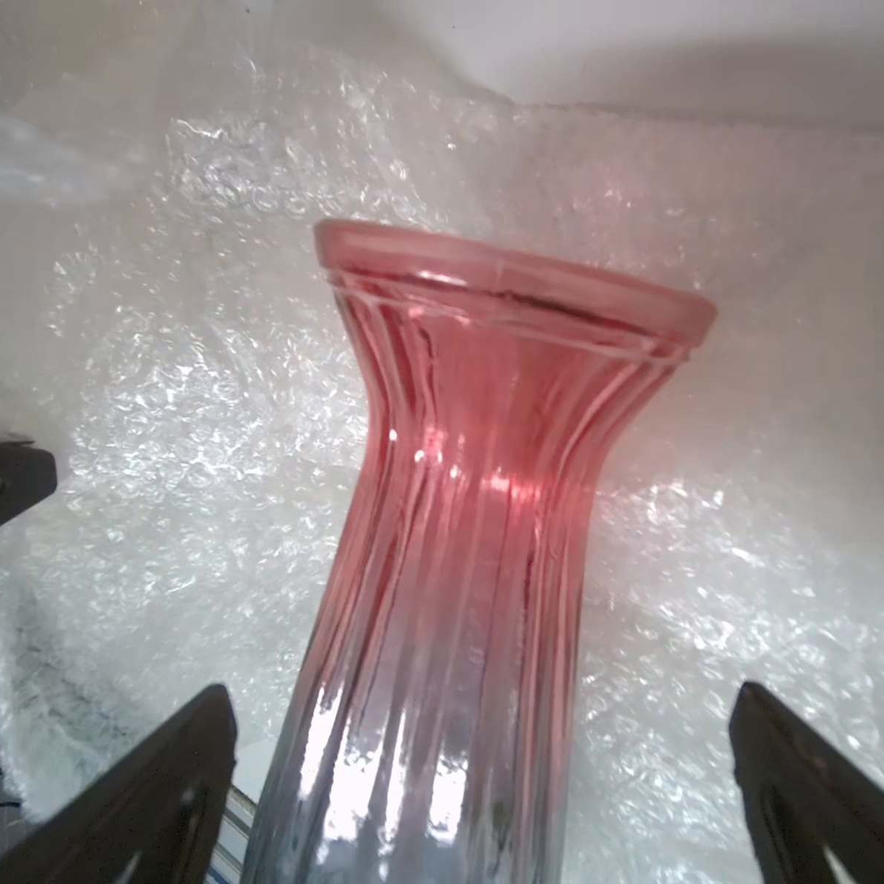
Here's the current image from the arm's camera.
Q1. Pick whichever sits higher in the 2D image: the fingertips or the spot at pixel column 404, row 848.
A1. In the 2D image, the fingertips appear higher than the spot at pixel column 404, row 848.

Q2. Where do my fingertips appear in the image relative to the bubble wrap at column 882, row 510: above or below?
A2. In the image, the fingertips are below the bubble wrap at column 882, row 510.

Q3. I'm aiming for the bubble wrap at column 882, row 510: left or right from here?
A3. I'd say right.

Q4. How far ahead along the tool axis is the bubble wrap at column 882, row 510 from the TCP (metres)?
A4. Estimated 0.053 m.

